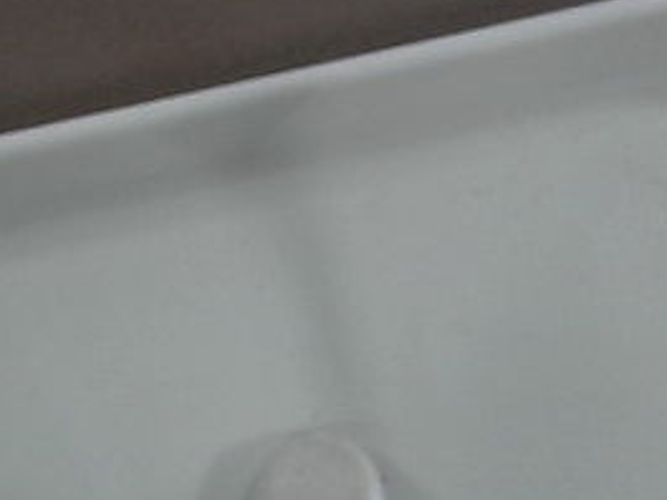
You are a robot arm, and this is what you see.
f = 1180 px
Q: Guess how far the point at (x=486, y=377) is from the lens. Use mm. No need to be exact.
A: 163mm.
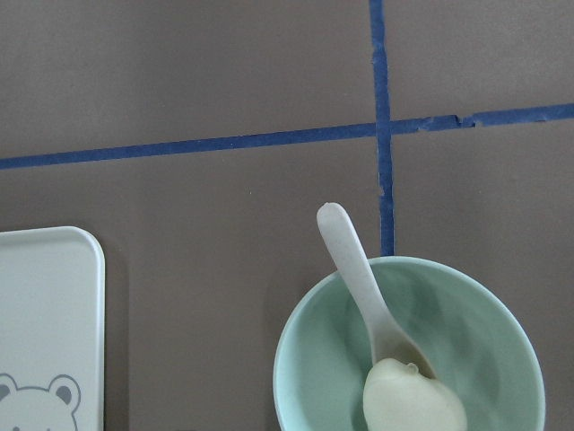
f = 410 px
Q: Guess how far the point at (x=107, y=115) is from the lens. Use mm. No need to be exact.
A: 353mm.
